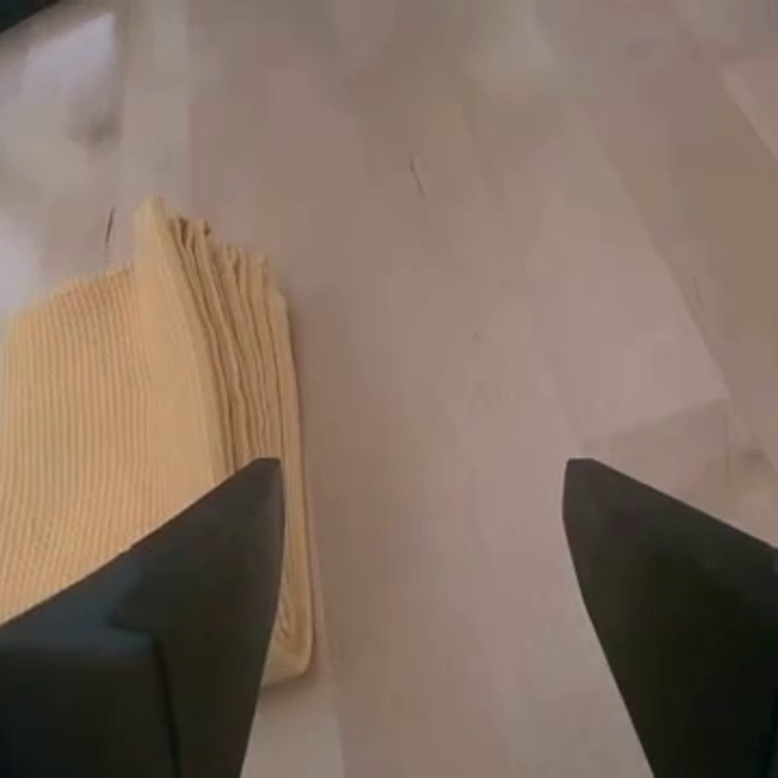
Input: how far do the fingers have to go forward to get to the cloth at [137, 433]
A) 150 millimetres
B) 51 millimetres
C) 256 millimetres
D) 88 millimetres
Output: A)
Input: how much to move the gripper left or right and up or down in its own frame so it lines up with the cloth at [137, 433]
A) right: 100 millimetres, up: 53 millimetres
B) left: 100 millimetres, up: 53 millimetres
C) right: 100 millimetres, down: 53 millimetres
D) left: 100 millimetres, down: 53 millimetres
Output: D)
